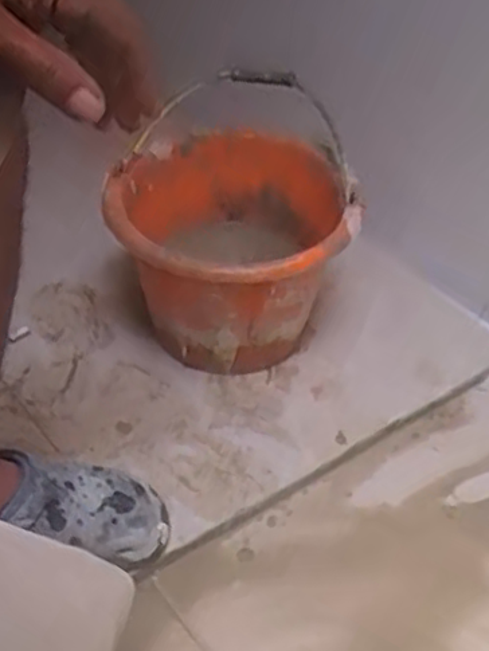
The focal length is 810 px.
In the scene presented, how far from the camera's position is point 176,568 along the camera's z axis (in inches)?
29.66

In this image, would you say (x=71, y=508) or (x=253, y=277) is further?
(x=253, y=277)

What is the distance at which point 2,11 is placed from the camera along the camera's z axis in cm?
38.0

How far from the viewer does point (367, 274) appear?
1056mm

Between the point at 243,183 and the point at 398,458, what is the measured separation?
36.0 cm

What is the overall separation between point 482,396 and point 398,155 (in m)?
0.318

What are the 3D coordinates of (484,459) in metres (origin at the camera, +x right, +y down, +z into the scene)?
(0.257, 0.144, 0.876)

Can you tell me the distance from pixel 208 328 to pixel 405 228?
34.1 cm

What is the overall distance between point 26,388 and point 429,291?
513mm

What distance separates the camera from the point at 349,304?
1014 mm

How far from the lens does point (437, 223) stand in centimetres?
102.7

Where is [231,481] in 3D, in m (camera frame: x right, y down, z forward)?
(-0.013, 0.156, 0.809)

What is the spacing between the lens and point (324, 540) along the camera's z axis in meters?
0.792

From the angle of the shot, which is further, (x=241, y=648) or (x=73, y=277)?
(x=73, y=277)

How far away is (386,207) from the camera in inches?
42.11

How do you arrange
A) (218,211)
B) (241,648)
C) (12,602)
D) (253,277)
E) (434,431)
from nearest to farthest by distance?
(12,602) < (241,648) < (253,277) < (434,431) < (218,211)

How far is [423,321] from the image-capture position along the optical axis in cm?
101.0

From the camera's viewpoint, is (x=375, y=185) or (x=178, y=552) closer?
(x=178, y=552)

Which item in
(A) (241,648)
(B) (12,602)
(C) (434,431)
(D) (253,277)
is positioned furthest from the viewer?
(C) (434,431)

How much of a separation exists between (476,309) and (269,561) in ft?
1.417

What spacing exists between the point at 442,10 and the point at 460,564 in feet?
1.912

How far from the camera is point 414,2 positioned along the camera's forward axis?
0.937 metres

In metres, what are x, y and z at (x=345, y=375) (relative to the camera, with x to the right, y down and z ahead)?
(0.116, 0.057, 0.934)
